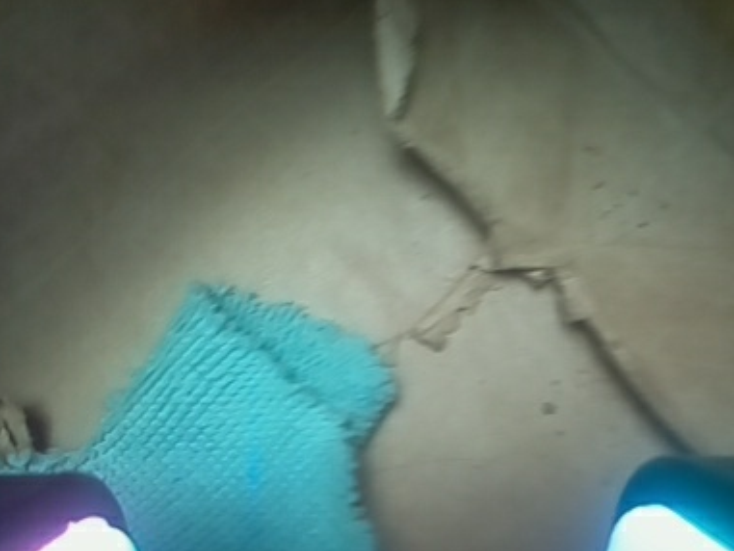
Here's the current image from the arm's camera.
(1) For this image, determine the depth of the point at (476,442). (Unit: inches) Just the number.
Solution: 5.2
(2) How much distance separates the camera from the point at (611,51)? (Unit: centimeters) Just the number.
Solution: 15.3
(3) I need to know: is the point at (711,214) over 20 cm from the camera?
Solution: No.
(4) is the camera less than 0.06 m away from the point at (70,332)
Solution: No.
